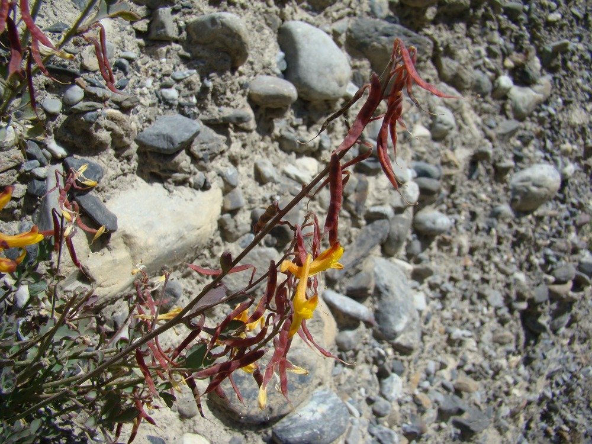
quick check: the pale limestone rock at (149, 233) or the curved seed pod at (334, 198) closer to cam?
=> It's the curved seed pod.
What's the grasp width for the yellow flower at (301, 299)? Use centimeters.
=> 0.5cm or so.
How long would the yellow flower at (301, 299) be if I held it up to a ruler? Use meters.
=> Probably 0.019m.
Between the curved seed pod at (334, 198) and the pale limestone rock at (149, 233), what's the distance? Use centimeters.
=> approx 10.7cm
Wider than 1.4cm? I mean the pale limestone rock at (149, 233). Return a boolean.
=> True
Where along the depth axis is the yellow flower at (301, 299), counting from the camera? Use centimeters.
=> It's roughly 16.9cm from the lens.
